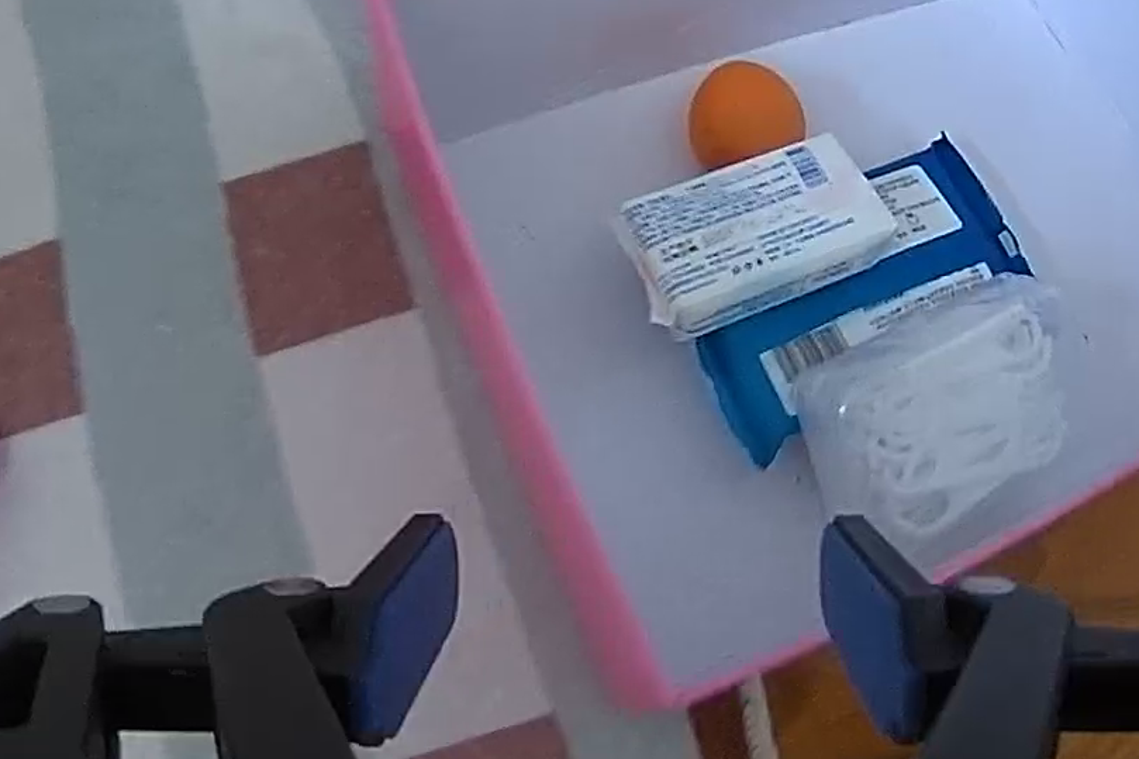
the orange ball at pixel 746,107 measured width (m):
0.04
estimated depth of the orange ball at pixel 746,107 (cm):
34
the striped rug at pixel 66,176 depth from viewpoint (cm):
35
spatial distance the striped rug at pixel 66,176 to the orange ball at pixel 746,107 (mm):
246
